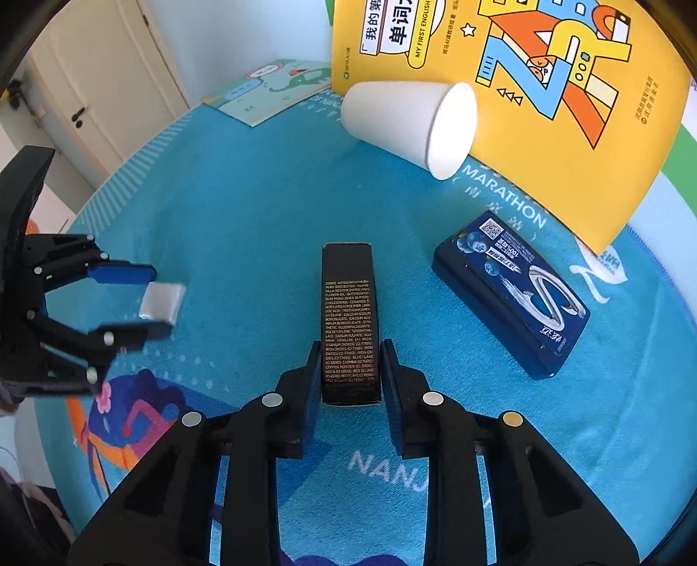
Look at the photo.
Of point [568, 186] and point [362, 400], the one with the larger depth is point [568, 186].
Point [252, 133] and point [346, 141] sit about 113 mm from each other.
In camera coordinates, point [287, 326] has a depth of 145 mm.
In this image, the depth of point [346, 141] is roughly 211 mm.
